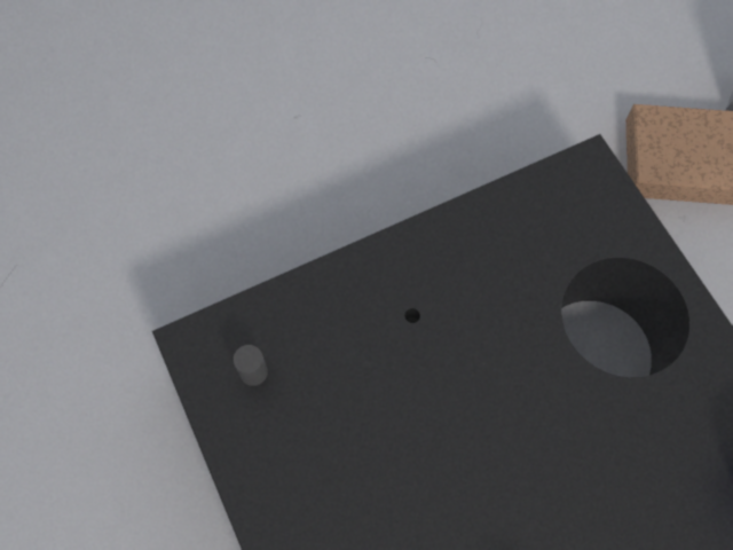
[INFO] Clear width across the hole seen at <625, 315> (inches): 2
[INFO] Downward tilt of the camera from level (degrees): 67
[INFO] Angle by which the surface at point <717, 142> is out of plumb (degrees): 90
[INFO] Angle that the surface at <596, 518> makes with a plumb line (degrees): 90
